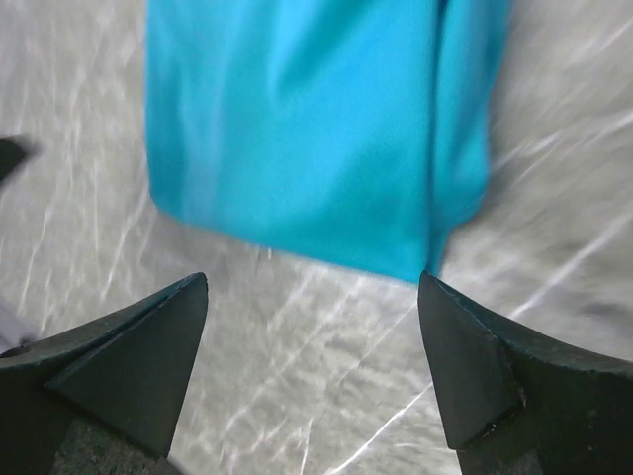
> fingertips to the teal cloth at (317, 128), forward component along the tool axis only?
0.100 metres
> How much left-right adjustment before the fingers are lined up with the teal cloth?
right: 0.001 metres
